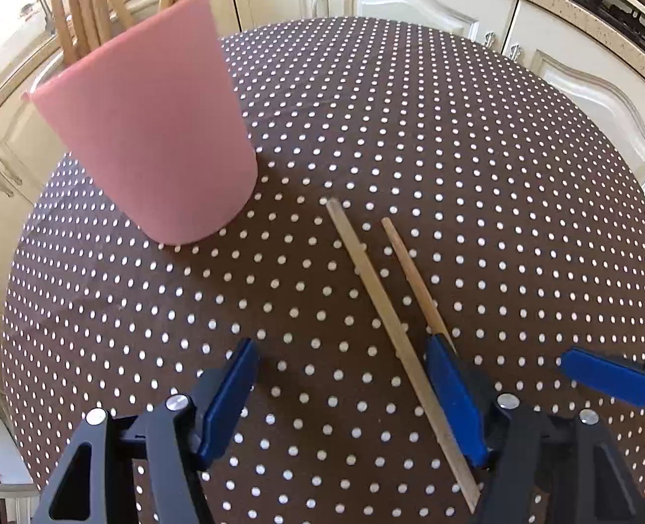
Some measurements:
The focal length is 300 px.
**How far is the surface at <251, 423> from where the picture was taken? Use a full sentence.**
From where the picture was taken, the surface at <251, 423> is about 4.2 inches away.

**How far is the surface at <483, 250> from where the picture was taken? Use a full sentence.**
From where the picture was taken, the surface at <483, 250> is about 5.0 inches away.

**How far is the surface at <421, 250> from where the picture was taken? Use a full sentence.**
From where the picture was taken, the surface at <421, 250> is about 5.1 inches away.

